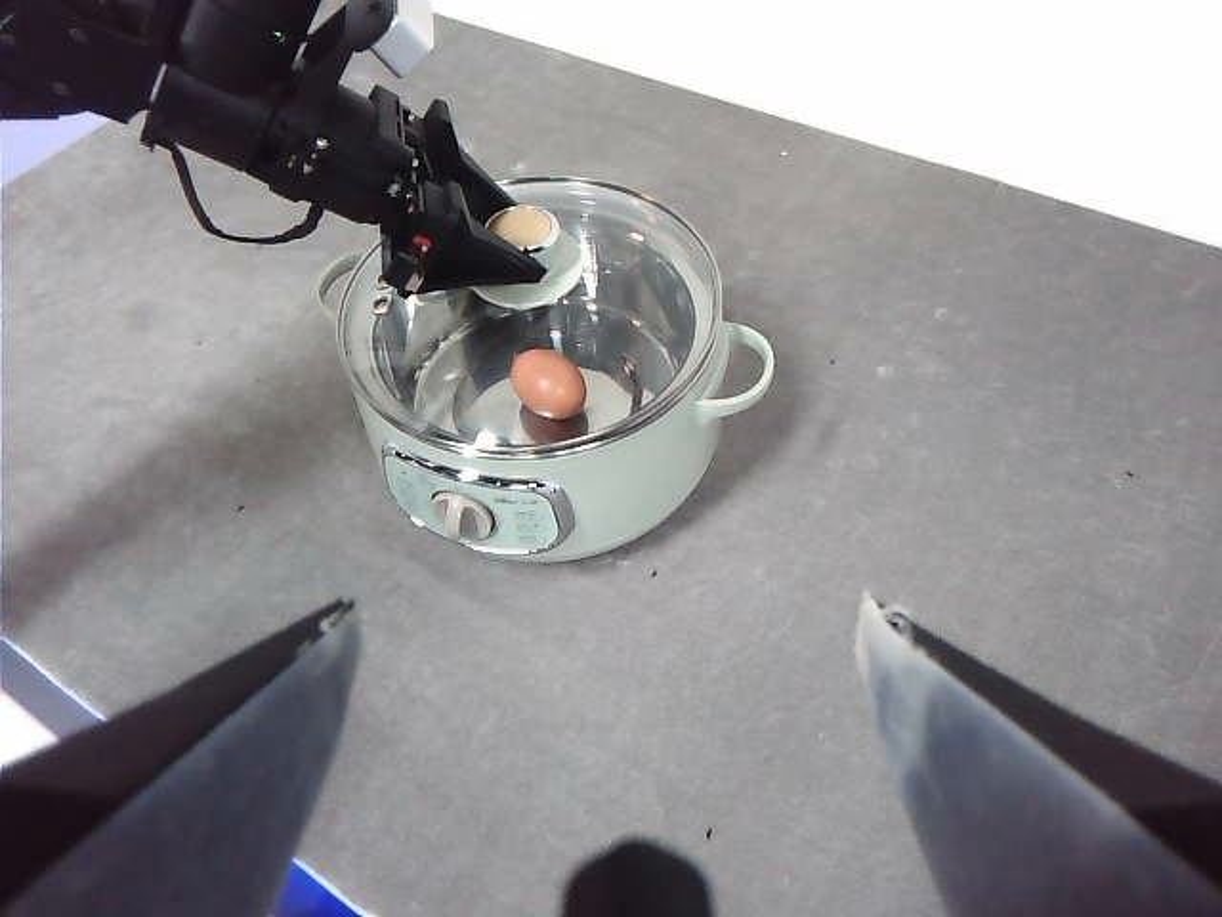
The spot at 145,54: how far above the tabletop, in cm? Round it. 32 cm
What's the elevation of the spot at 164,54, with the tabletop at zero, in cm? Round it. 32 cm
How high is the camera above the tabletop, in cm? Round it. 51 cm
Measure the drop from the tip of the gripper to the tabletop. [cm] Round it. 39 cm
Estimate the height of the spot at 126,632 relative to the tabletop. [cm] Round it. 0 cm
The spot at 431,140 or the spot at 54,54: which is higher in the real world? the spot at 54,54
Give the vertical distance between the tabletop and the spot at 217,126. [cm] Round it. 28 cm
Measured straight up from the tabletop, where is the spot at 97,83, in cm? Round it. 31 cm
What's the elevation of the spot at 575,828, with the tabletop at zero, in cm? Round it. 0 cm
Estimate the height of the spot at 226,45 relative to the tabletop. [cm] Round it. 32 cm
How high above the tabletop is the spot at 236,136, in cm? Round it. 28 cm
